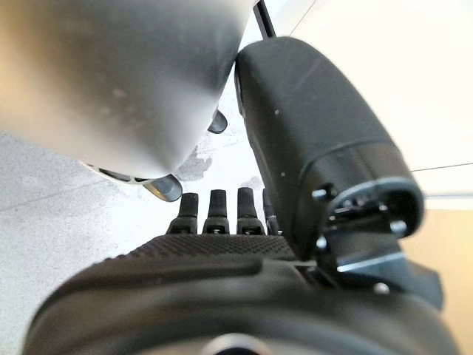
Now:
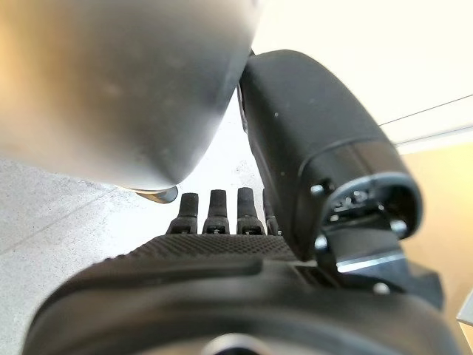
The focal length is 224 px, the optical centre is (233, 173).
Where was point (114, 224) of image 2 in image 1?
[114, 209]
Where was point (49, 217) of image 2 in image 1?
[57, 187]
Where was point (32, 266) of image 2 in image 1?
[28, 229]
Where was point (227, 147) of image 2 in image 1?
[241, 160]
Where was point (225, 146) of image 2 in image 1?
[239, 159]
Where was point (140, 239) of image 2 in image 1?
[134, 231]
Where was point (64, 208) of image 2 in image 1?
[72, 182]
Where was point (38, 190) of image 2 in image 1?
[55, 159]
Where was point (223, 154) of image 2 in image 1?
[235, 167]
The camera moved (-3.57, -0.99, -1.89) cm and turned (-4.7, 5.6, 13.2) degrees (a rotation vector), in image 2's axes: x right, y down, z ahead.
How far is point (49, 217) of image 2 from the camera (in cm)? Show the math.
In image 1: (57, 187)
Lens distortion: small
Corrected for the turn = (57, 187) rotated by (4.7, -5.6, -13.2) degrees = (27, 215)
Disparity in x = 27 − 49 = -22 px
Pixels from centre = 27 − 233 = -206 px
Depth = (focal length × move right − pixels from centre × move ahead) ÷ disparity = (224 × (-3.57) − (-206) × (-1.89)) ÷ (-22) = (-799.68 − 389.34) ÷ (-22) = -1189.02 ÷ (-22) = 54.0 cm
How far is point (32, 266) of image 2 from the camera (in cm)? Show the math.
In image 1: (28, 229)
Lens distortion: small
Corrected for the turn = (28, 229) rotated by (4.7, -5.6, -13.2) degrees = (9, 265)
Disparity in x = 9 − 32 = -23 px
Pixels from centre = 9 − 233 = -224 px
Depth = (focal length × move right − pixels from centre × move ahead) ÷ disparity = (224 × (-3.57) − (-224) × (-1.89)) ÷ (-23) = (-799.68 − 423.36) ÷ (-23) = -1223.04 ÷ (-23) = 53.2 cm
